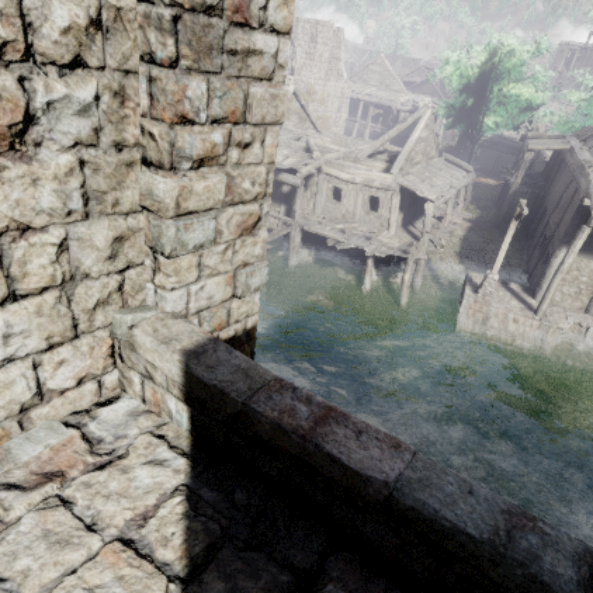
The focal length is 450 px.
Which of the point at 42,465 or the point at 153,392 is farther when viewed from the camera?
the point at 153,392

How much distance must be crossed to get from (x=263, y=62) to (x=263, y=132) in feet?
1.74

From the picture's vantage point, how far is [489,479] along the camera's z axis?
1310 cm

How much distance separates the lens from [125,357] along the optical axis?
402 centimetres

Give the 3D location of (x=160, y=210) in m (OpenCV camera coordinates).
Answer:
(-1.03, -0.64, 3.59)

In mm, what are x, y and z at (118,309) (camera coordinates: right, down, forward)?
(-1517, 136, 3955)

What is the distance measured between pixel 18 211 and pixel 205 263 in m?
1.52

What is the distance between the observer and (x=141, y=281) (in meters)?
4.04

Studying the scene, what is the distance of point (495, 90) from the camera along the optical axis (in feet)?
129

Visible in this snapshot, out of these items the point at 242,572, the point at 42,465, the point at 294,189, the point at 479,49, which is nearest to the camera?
the point at 242,572

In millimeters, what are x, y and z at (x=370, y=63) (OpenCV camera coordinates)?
(8262, -25170, 52426)

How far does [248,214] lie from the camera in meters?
4.41

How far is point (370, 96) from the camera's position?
53.0 m

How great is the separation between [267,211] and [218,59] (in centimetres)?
146

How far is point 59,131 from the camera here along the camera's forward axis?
305 cm

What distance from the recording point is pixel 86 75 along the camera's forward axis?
307cm

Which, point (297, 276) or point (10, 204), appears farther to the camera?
point (297, 276)

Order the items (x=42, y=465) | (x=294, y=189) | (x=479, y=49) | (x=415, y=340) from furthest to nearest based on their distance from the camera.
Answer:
(x=479, y=49) → (x=294, y=189) → (x=415, y=340) → (x=42, y=465)

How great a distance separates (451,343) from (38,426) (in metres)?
19.7

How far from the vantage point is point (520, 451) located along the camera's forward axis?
47.6ft

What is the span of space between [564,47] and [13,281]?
10329 centimetres

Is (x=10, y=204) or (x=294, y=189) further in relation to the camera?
(x=294, y=189)

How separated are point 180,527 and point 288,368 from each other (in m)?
14.7
